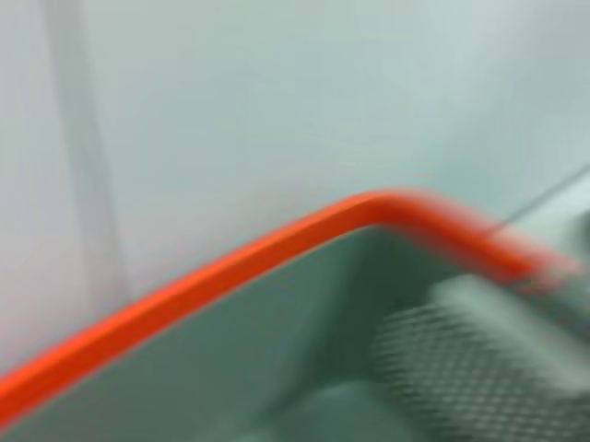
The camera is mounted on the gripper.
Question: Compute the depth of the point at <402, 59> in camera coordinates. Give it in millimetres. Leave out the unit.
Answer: 371

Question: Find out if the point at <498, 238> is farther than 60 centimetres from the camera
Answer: Nope

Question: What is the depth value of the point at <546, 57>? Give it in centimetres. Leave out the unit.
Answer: 48.0

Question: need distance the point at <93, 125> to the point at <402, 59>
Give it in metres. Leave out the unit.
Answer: 0.206

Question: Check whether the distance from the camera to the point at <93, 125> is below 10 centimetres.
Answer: Nope

